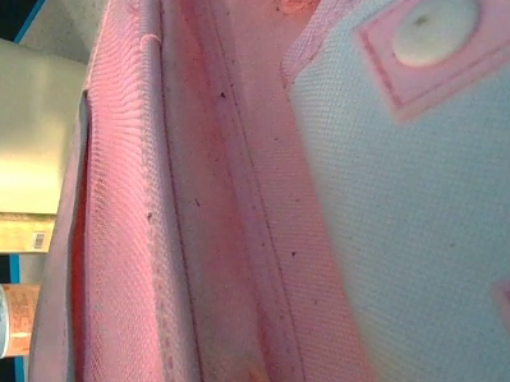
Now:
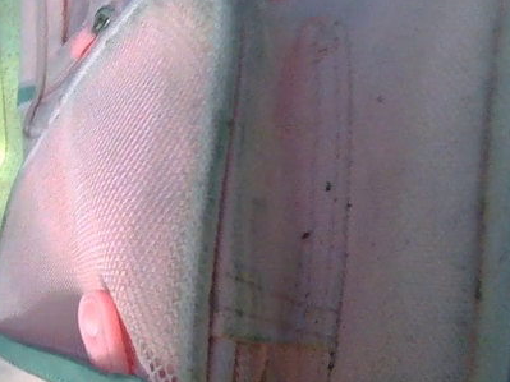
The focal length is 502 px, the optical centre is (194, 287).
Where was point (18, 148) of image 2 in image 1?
hidden
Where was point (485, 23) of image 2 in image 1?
out of view
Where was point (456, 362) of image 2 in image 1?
out of view
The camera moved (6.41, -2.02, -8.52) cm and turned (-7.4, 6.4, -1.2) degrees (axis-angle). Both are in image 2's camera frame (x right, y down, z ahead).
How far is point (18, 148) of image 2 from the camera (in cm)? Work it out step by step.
In image 1: hidden, so can't triangulate
Depth: about 46.9 cm
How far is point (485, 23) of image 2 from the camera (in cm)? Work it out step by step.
In image 1: out of view, so can't triangulate
Depth: about 10.8 cm
